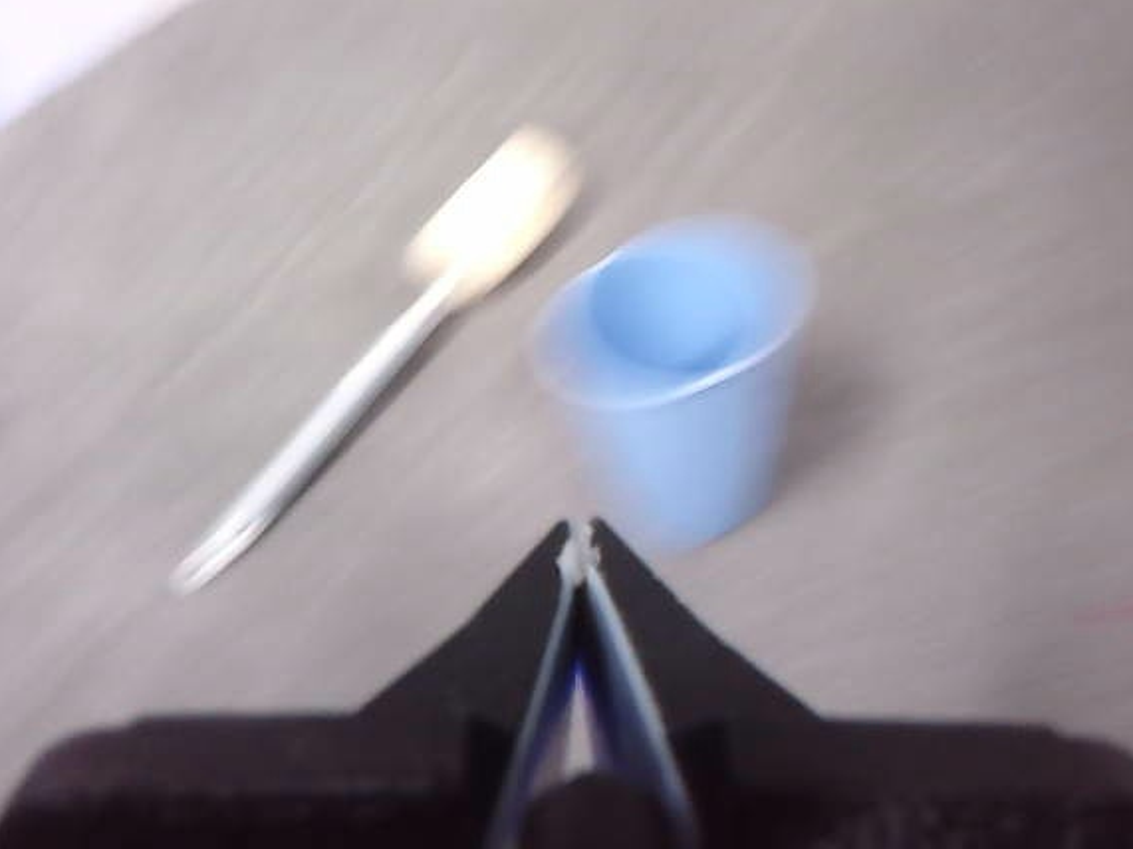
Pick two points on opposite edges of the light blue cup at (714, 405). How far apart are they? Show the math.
True size ≈ 12.6 cm
Edge pixels: (636, 238), (763, 507)
Size in the image = sqrt((763 - 636)^2 + (507 - 238)^2) = 297 px
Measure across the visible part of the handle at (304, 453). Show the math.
True size ≈ 21.3 cm
Edge pixels: (183, 591), (455, 281)
Size in the image = sqrt((455 - 183)^2 + (591 - 281)^2) = 412 px
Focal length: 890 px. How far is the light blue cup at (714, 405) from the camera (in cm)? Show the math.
Depth = focal length * true size / size in the image = 890 * 12.6 / 297 = 37.8 cm
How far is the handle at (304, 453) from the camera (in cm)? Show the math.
Depth = focal length * true size / size in the image = 890 * 21.3 / 412 = 46.0 cm
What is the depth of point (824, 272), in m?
0.475
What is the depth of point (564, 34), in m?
0.724
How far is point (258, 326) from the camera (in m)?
0.532
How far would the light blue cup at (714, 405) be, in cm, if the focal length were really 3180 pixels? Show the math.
Depth = focal length * true size / size in the image = 3180 * 12.6 / 297 = 134.9 cm
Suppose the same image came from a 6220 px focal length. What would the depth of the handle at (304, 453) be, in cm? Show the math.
Depth = focal length * true size / size in the image = 6220 * 21.3 / 412 = 321.6 cm
